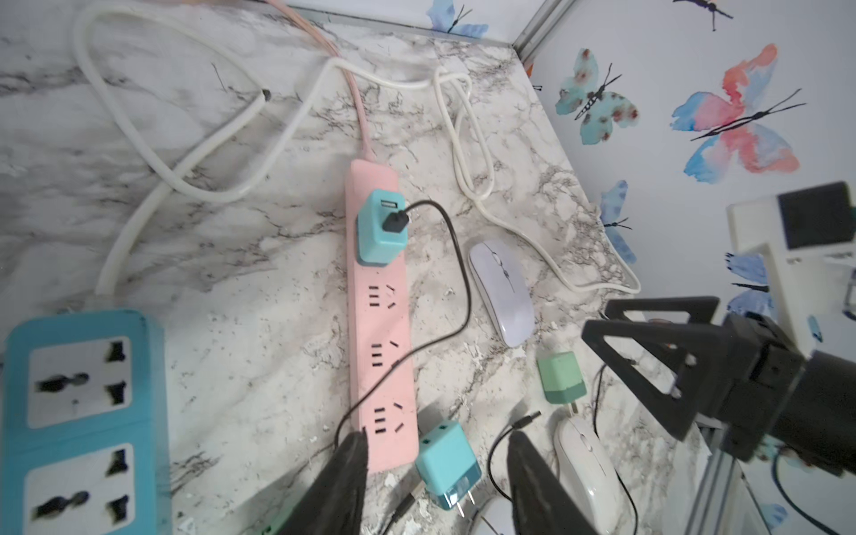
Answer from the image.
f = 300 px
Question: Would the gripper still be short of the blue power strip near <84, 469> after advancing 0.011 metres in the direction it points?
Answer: Yes

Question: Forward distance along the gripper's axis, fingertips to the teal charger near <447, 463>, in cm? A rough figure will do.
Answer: 8

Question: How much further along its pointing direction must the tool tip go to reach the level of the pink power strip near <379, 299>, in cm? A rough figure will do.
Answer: 14

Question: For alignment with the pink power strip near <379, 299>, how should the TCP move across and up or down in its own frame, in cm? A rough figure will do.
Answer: left 4, down 4

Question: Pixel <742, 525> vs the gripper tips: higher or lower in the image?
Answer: Lower

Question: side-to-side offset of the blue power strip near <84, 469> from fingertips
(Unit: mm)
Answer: left 160

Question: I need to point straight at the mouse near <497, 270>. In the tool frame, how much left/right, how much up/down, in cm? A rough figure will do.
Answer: right 7, down 6

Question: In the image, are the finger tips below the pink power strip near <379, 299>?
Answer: Yes

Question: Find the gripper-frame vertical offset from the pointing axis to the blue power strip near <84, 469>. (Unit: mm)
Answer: down 49

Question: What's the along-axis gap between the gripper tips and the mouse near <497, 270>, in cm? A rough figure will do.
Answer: 23

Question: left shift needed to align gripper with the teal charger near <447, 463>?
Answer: No

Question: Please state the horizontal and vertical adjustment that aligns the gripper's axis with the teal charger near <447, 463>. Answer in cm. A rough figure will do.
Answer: right 1, down 14

